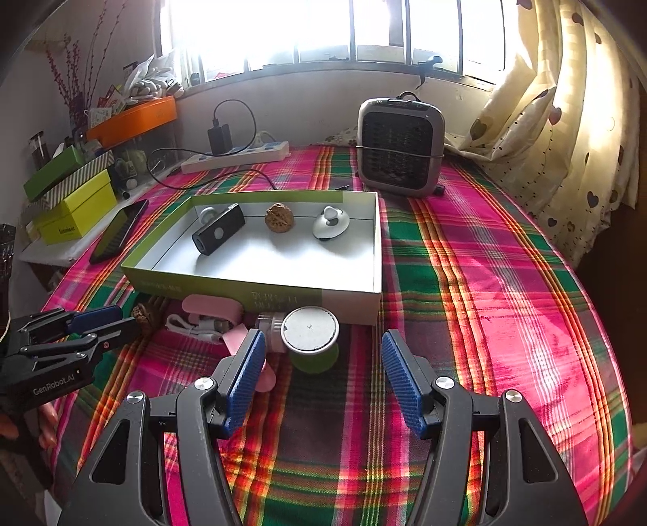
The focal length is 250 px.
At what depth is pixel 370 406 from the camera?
0.132m

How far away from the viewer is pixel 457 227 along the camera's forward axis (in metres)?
0.266

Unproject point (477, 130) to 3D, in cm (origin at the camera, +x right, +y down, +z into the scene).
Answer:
(33.8, -30.5, 39.6)

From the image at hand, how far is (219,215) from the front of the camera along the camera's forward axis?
0.254 metres

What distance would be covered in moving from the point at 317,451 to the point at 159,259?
25.4 cm

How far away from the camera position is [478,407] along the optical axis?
0.064 meters

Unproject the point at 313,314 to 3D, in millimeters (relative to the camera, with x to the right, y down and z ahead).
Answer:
(-5, 26, 148)

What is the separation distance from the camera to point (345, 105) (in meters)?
0.510

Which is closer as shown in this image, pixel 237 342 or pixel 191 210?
pixel 237 342

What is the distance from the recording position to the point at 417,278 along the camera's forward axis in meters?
0.207

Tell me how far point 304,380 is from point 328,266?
4.14 inches

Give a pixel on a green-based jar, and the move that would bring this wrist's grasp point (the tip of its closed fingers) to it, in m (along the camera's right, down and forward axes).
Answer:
(312, 337), offset (-0.006, 0.000, 0.008)

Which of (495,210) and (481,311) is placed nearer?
(481,311)

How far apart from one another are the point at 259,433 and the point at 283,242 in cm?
18.1

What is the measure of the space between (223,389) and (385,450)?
0.100m

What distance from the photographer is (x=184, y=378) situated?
0.481 ft

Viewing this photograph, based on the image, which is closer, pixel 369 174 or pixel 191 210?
pixel 191 210

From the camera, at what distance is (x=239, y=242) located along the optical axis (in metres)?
0.258
